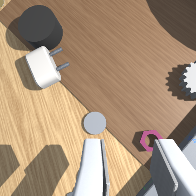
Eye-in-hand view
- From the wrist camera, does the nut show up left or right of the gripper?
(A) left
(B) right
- B
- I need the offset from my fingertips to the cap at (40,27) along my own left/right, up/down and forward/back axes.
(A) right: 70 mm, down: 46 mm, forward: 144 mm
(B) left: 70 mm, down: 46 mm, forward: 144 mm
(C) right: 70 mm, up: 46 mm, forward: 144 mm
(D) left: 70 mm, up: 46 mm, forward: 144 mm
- D
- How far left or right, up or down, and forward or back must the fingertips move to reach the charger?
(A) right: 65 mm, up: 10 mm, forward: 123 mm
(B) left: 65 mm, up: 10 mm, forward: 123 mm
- B
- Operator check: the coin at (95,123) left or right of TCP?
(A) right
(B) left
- B
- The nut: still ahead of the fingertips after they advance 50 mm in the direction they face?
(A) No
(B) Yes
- B
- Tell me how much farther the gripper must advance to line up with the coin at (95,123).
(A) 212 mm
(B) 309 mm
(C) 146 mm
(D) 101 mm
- D
